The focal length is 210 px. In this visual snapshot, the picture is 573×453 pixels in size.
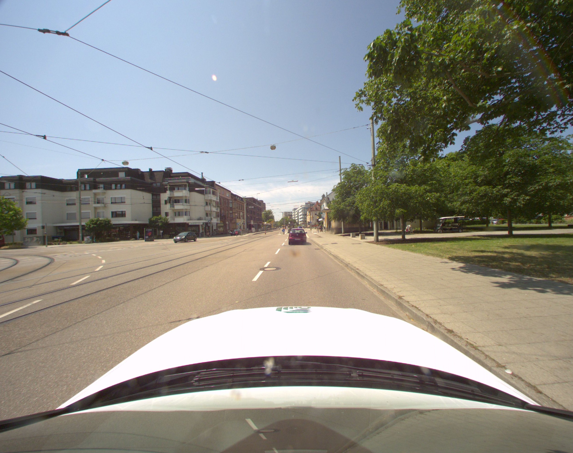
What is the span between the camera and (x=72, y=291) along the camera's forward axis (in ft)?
20.0

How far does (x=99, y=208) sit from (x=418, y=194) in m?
54.3

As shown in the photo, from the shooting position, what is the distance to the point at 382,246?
44.4 feet

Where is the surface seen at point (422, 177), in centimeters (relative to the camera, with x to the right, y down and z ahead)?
(1084, -383, 1765)

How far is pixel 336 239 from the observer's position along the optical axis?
23.5 m

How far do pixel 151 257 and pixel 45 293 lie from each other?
790 cm

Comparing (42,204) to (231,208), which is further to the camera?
(231,208)

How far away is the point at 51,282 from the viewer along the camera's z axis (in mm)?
7296

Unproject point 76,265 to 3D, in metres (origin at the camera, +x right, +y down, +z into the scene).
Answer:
(-11.17, 2.07, 11.18)

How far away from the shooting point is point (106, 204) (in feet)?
139

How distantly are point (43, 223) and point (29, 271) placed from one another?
1772 inches

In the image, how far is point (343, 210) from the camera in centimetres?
2840

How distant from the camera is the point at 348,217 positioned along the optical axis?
27.6 m

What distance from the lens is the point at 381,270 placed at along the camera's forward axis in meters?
6.70

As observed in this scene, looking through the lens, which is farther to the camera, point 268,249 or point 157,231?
point 157,231

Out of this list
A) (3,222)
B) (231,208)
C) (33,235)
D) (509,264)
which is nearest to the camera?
(509,264)

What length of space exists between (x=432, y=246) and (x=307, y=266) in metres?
7.93

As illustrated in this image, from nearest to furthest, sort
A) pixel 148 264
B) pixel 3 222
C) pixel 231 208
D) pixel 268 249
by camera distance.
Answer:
pixel 148 264 < pixel 268 249 < pixel 3 222 < pixel 231 208

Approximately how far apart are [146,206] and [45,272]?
4327 centimetres

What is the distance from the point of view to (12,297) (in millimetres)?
5711

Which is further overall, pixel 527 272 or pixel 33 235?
pixel 33 235

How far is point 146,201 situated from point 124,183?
224 inches

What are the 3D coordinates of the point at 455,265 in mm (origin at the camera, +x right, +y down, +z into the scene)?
(5012, 1216, 6529)
